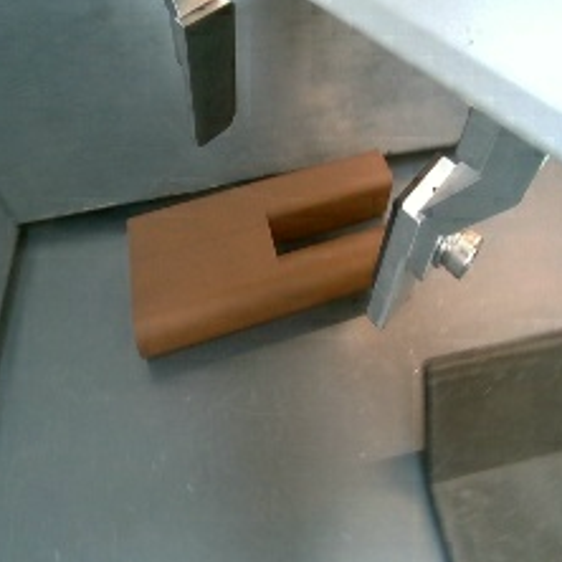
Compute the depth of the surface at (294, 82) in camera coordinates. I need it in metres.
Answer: 0.245 m.
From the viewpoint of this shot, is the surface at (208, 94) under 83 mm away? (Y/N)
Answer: N.
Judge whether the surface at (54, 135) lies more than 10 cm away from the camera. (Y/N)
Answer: Y.
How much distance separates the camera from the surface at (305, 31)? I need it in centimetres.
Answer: 24.2 cm.
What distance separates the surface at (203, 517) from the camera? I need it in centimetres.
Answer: 17.2 cm.
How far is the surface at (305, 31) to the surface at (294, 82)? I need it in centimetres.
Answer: 2.3 cm.
